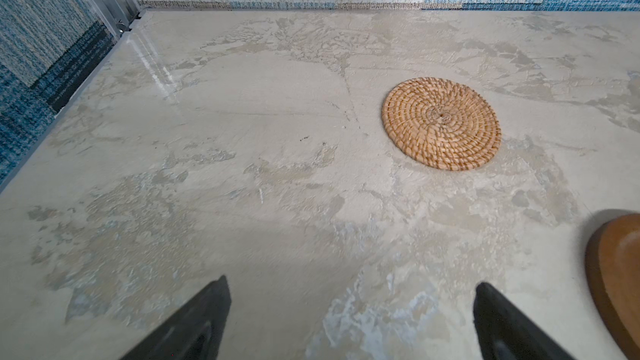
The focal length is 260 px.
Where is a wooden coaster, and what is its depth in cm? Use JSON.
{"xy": [441, 124], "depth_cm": 23.2}
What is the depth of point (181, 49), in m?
0.286
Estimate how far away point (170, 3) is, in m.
0.349
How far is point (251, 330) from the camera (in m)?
0.140
